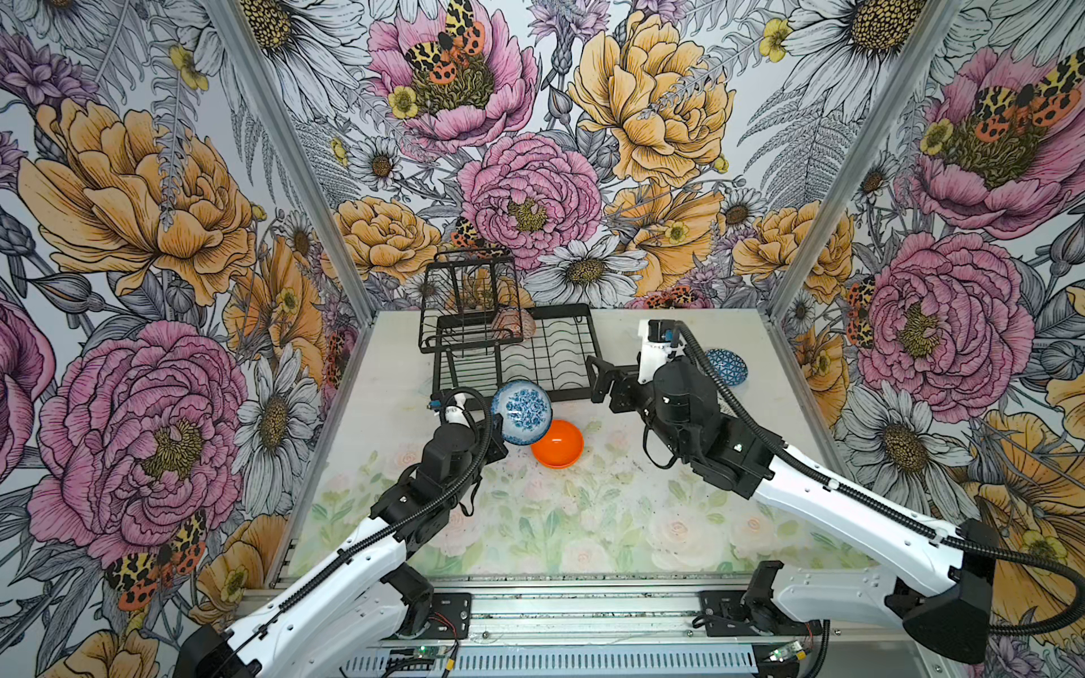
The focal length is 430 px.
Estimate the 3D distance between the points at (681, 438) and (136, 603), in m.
0.759
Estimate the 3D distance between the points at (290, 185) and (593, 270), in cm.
72.6
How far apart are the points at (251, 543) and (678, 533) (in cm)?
81.0
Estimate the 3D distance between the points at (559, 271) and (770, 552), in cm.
80.1
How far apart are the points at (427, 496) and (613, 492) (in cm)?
43.3
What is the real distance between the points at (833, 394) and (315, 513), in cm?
119.3
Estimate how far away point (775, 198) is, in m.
1.014
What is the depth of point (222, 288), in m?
0.732
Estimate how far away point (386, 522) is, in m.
0.540
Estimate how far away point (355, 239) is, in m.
1.082
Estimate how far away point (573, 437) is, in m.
0.936
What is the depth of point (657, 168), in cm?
95.4
